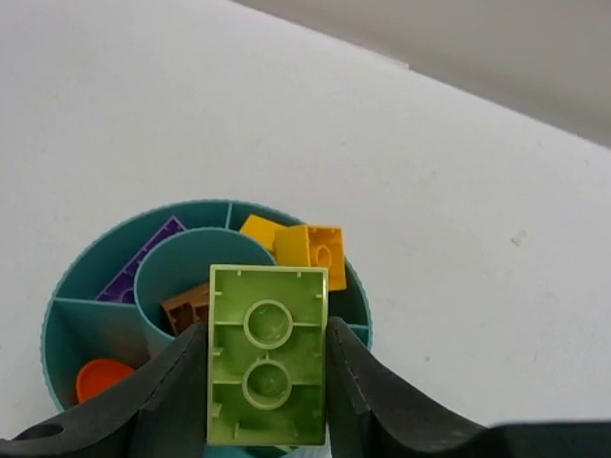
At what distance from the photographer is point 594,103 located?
1.777 feet

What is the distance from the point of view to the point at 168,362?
0.347ft

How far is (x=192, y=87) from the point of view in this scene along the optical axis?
521 mm

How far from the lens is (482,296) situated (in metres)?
0.374

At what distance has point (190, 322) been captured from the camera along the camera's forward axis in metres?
0.233

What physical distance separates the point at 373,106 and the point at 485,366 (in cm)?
29.3

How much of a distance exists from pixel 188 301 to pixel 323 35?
1.556ft

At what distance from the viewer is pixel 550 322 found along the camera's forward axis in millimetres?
364

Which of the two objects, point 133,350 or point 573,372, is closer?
point 133,350

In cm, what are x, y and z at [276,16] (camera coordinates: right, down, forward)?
(-3.7, -27.0, 67.3)

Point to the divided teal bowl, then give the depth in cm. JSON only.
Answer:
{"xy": [64, 327], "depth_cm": 22.8}

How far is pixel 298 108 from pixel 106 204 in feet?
0.695

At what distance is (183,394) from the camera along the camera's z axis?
0.325 ft

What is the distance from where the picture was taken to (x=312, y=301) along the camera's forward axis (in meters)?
0.139

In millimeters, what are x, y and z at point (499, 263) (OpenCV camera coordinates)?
(148, 27, 398)

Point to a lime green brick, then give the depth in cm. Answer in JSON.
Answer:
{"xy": [267, 355], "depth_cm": 13.4}

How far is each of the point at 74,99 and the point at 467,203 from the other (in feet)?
1.227

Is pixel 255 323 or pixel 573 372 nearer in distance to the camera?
pixel 255 323

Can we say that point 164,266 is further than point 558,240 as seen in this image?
No
